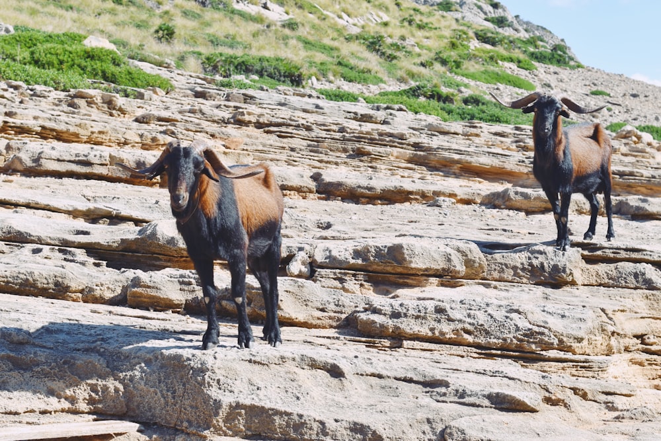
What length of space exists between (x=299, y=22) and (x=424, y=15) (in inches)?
921

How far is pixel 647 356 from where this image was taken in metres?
8.10

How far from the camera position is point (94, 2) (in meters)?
33.2

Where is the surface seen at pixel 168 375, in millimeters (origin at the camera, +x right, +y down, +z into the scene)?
(-1469, 1400, 6387)

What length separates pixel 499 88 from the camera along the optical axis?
124 ft

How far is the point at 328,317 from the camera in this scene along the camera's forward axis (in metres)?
8.09

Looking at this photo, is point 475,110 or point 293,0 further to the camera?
point 293,0

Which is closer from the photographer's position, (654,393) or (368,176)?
(654,393)

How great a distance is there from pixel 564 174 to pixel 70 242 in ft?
22.1

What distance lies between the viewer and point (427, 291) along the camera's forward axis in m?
8.43

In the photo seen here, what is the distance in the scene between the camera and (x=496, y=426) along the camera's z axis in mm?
5973

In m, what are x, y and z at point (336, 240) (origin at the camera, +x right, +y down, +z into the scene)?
(0.08, 0.28, 9.88)

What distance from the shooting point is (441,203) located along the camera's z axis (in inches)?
509

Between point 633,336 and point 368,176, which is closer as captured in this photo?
point 633,336

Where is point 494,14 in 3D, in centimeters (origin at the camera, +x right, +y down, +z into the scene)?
(1833, -2304, 7906)

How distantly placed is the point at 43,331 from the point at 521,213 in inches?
338

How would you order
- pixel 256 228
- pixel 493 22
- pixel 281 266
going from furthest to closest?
1. pixel 493 22
2. pixel 281 266
3. pixel 256 228

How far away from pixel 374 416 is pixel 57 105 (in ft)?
37.5

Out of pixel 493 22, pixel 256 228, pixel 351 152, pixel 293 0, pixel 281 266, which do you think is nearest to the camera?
pixel 256 228

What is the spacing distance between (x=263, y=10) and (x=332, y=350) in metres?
38.8

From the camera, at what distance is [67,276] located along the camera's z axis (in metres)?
8.47

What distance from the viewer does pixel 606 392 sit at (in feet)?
23.0

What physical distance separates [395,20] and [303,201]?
154 feet
